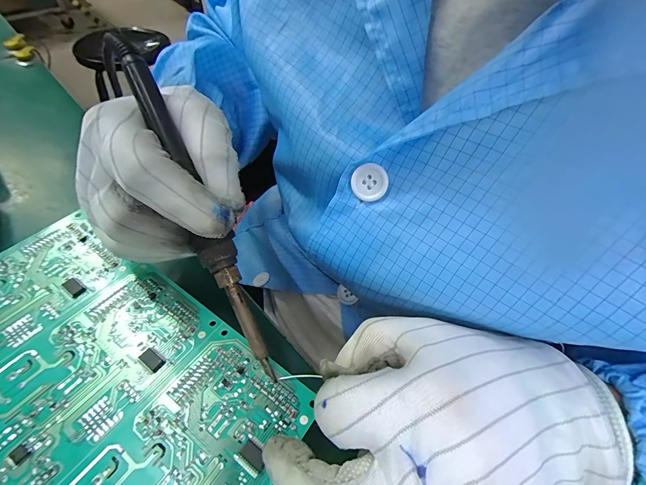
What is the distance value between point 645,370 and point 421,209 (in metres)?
0.125

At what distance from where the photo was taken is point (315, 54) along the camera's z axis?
0.191 m

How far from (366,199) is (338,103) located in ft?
0.196

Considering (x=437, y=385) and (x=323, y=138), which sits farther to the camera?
(x=323, y=138)

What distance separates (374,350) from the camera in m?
0.156

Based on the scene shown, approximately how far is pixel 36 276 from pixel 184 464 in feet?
0.504

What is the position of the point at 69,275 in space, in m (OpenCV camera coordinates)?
(-0.163, 0.021, 0.209)

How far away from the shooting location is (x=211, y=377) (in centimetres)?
17.6

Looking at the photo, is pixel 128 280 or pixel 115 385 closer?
pixel 115 385

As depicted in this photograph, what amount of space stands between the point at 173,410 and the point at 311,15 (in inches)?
9.06

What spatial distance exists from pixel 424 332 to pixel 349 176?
3.50 inches

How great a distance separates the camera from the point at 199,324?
195 millimetres

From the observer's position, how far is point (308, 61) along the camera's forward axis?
0.626ft

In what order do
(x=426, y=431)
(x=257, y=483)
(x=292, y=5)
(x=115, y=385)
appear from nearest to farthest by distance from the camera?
(x=426, y=431) < (x=257, y=483) < (x=115, y=385) < (x=292, y=5)

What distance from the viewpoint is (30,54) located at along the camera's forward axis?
0.439 meters

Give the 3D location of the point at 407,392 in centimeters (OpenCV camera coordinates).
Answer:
(3.1, 5.6, 12.1)

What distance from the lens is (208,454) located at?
6.06 inches

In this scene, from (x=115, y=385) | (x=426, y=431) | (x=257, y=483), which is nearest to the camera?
(x=426, y=431)

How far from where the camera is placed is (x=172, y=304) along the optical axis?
20.2 cm

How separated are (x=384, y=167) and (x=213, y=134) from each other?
93 millimetres

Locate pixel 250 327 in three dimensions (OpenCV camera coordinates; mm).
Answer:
(-39, 45, 173)

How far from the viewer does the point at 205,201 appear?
15.4cm

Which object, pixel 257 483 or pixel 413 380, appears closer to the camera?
pixel 413 380
